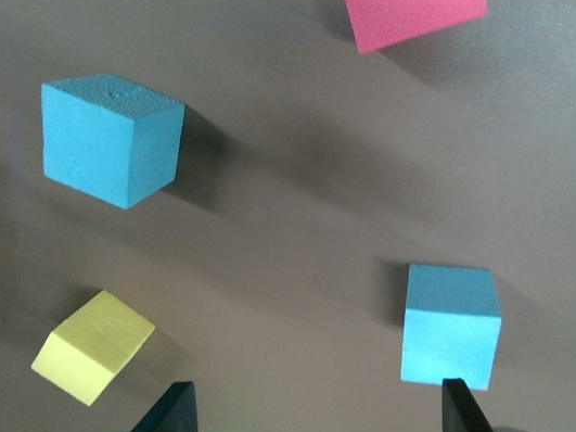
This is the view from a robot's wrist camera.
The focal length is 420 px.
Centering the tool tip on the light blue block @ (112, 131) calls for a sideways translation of 5.0 inches left.
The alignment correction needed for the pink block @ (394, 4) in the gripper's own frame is 1.3 inches right and 6.3 inches up.
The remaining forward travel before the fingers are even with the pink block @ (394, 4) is 1.7 inches.
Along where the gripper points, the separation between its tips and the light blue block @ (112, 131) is 3.8 inches.
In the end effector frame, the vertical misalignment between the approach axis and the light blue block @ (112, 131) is 4.3 inches up.
